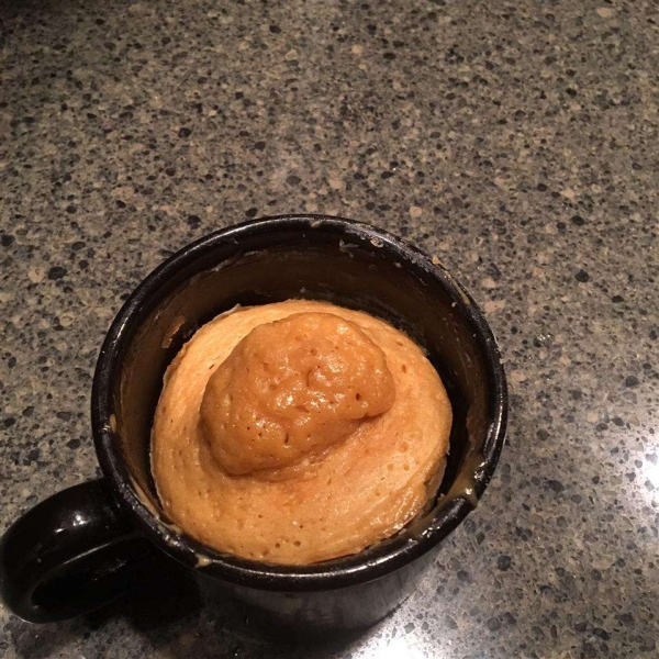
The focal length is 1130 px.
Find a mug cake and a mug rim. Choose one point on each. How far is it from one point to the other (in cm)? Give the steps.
Mug cake: at (298, 432), depth ≈ 24.8 cm
Mug rim: at (269, 570), depth ≈ 23.0 cm
Offset in the image plane ≈ 2.7 cm
Depth offset = 24.8 - 23.0 = 1.8 cm
Straight-line distance = √(offset in the image plane² + depth offset²) = √(2.7² + 1.8²) = 3.2 cm
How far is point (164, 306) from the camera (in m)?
0.270
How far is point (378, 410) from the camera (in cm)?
25.6
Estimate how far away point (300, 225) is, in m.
0.271
